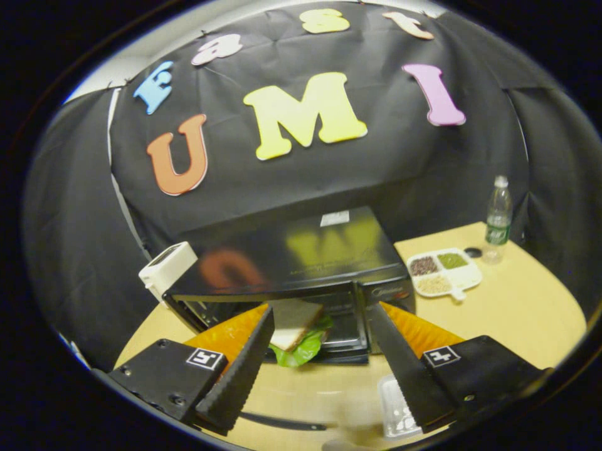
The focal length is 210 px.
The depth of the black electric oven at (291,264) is 24.9 centimeters.
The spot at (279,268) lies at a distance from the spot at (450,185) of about 58.0 centimeters.
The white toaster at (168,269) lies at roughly 49.5 centimeters from the camera.
